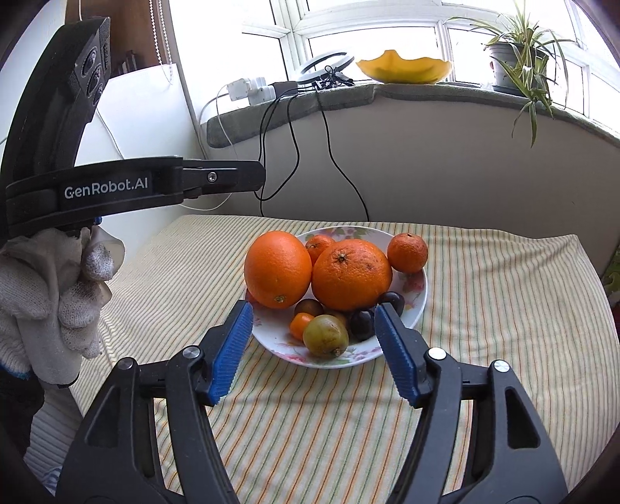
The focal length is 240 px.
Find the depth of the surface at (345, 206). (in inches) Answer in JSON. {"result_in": 20}
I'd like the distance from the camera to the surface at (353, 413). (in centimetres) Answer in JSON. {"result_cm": 14}
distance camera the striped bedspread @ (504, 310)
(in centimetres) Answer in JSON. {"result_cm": 18}
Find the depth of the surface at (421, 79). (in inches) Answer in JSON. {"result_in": 12}
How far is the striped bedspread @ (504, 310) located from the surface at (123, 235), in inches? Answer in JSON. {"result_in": 25}
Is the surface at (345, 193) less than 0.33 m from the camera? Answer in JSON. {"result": false}
